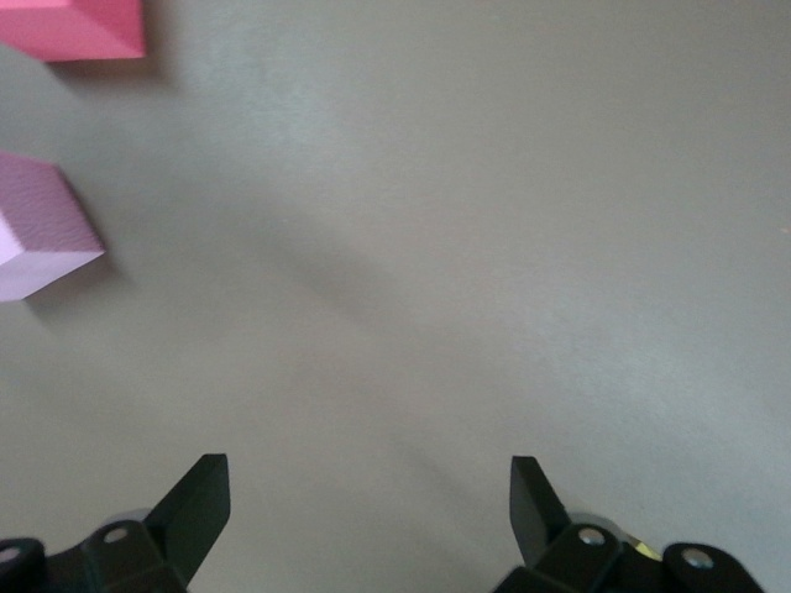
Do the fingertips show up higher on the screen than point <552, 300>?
Nope.
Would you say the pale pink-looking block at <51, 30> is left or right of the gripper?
My answer: left.
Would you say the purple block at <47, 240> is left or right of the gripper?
My answer: left.
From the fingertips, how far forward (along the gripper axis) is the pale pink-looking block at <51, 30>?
About 0.088 m, forward only.
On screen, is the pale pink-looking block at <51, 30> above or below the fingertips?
The pale pink-looking block at <51, 30> appears above the fingertips in the camera image.
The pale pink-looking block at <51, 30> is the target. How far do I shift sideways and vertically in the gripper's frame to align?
Move 0.162 m to the left and 0.190 m up.
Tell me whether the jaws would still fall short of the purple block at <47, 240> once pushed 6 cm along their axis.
Yep
